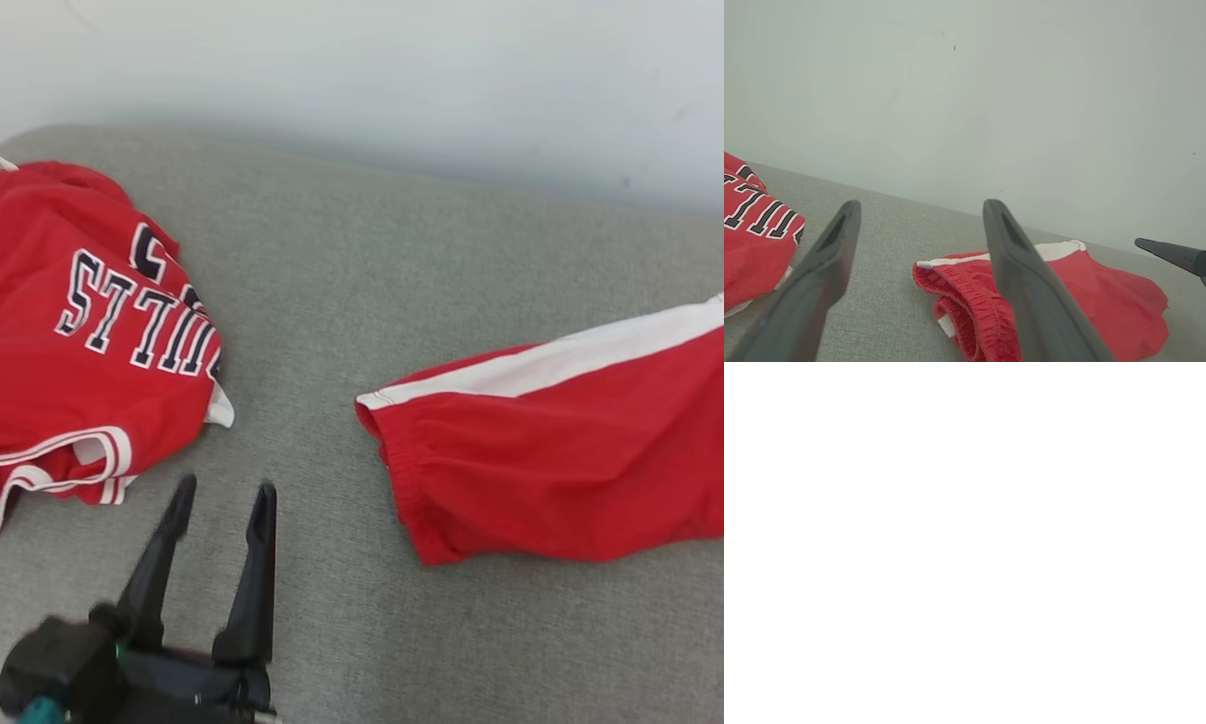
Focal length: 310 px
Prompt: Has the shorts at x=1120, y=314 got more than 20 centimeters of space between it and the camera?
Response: Yes.

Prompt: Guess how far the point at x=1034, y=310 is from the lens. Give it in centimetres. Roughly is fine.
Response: Around 7 centimeters.

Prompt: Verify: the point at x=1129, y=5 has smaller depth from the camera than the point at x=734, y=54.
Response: No.

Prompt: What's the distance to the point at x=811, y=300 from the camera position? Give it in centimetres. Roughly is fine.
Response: Maybe 6 centimeters.

